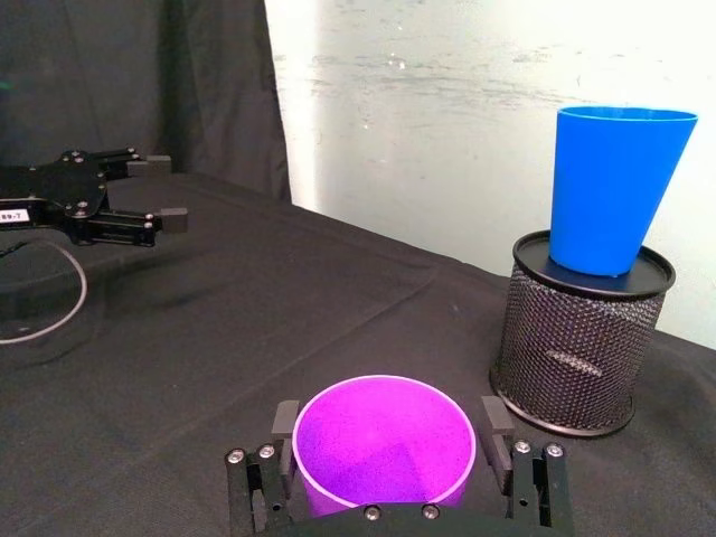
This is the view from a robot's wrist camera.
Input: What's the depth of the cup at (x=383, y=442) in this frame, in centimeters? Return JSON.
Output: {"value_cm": 17.0}
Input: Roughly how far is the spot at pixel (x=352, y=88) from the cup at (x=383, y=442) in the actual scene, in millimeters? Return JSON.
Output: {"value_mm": 824}
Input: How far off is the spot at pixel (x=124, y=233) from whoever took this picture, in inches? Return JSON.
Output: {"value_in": 12.2}
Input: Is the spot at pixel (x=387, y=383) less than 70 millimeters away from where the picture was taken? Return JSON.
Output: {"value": false}
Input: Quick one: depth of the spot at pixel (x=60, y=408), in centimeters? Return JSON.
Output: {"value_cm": 27.6}
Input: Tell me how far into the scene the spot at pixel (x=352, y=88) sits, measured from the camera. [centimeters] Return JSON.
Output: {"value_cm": 87.5}
